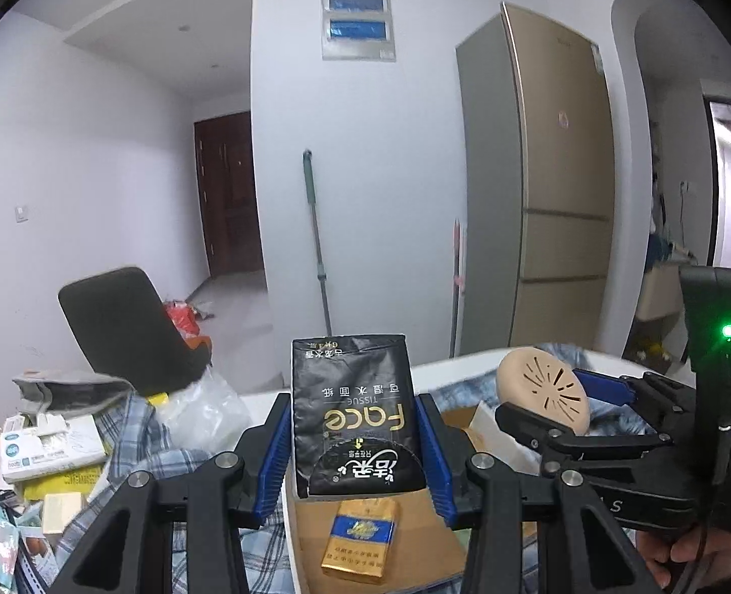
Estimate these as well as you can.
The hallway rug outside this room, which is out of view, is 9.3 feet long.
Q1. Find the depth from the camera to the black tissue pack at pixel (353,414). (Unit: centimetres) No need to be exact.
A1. 10 centimeters

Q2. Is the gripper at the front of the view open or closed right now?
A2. Partly open, gripping something

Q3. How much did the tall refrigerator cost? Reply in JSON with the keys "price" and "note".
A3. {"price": null, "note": "The photo can't show what the refrigerator cost, so I can't tell."}

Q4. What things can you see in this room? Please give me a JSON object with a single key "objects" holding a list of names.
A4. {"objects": ["black tissue pack", "yellow and blue pack", "cardboard box", "round beige object with dark slots", "plaid cloth", "dark chair", "clear plastic bag", "tall refrigerator", "long-handled poles", "brown door", "robot grippers", "hand"]}

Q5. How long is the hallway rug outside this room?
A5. The hallway rug is 9.3 feet long.

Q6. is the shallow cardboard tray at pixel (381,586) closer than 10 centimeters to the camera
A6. no

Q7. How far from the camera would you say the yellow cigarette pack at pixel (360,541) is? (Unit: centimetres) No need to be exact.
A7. 20 centimeters

